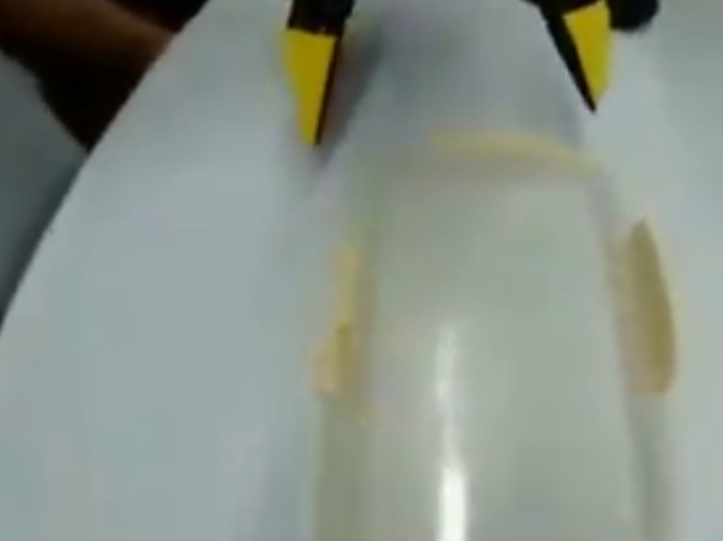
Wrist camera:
depth of point 400,9
Roughly is fine.
Around 0.34 m.
Which is the closer of the two, point 51,424 or point 603,526?
Point 603,526.
Can you tell how far point 22,342 is from the camera? Roughly is fine.
Around 0.21 m.
Depth reading at point 219,1? Roughly is fine.
Around 0.38 m.
Would point 340,529 be farther from the viewpoint than point 437,295?
Nope.
